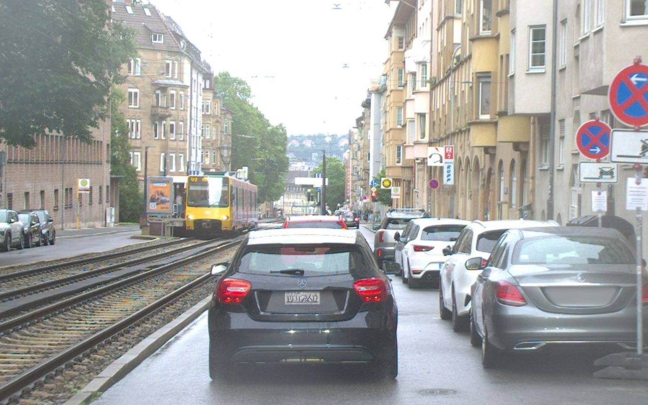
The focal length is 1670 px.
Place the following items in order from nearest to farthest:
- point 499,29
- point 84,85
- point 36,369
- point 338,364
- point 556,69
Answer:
point 338,364
point 36,369
point 556,69
point 84,85
point 499,29

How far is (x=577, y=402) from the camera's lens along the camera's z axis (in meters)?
14.0

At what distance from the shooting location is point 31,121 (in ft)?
188

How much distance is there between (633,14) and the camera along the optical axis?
32.1 metres

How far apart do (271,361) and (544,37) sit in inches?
1336

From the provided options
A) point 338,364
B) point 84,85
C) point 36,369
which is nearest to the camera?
point 338,364

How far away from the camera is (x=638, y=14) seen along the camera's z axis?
3204 cm

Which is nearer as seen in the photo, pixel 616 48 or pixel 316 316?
pixel 316 316

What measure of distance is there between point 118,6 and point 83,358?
113ft

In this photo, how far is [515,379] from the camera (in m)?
15.8

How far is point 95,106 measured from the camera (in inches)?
2131

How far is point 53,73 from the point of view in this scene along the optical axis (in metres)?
52.9

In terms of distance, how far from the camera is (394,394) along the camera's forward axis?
573 inches

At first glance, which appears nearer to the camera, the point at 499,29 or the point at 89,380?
the point at 89,380

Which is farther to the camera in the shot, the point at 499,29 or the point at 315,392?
the point at 499,29

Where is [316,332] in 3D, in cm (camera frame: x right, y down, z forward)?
(-7, 113, 1466)

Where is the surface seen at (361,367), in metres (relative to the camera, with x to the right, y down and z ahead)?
(0.34, 1.49, 15.22)

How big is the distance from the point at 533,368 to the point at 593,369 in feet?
2.54

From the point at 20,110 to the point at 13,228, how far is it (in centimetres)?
1062

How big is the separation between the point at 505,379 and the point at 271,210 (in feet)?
9.21

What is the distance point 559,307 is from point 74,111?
1565 inches

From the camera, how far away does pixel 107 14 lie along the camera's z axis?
51866mm

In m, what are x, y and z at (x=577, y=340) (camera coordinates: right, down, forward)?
(2.41, 1.31, 15.86)
